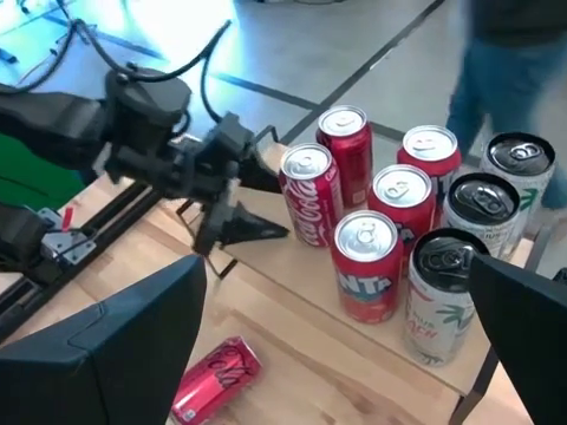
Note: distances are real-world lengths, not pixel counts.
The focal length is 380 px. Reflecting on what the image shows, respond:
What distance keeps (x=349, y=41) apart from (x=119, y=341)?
2932 millimetres

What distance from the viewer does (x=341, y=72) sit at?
2459 millimetres

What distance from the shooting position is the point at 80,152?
402 millimetres

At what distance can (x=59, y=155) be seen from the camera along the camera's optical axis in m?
0.408

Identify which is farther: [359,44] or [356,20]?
[356,20]

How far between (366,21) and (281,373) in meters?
2.877

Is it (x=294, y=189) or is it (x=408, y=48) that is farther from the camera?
(x=408, y=48)

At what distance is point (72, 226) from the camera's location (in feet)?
2.680

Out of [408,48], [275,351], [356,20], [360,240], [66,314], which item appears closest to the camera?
[360,240]

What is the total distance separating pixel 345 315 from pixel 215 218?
17.4cm

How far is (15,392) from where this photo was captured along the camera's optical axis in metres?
0.048

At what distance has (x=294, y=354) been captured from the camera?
55.3cm

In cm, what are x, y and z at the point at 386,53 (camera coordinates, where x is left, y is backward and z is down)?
(-68.7, -250.1, -105.1)

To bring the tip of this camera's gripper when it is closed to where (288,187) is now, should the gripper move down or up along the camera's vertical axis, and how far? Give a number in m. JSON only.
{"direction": "up", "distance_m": 0.045}

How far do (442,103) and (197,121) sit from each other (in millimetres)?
1437

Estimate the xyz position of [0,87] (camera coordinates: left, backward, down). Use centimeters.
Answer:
(28.6, -41.1, -12.6)

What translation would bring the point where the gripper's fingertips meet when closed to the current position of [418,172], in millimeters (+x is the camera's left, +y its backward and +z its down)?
(-112, -256, -56)

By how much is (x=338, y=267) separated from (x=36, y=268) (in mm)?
573

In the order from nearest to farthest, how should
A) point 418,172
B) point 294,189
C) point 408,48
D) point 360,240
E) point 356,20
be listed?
point 360,240
point 418,172
point 294,189
point 408,48
point 356,20

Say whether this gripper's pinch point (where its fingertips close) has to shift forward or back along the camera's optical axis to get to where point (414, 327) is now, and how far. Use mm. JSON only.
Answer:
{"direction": "forward", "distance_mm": 215}

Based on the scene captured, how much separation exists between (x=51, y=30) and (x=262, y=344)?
436.5 centimetres

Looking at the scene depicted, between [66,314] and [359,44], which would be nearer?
[66,314]

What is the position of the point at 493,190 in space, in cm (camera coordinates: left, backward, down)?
(-16.7, -29.4, -1.7)

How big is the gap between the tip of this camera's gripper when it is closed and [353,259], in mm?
219

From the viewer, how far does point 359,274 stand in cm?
32.8

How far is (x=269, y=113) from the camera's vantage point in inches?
91.61

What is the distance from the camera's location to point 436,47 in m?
2.437
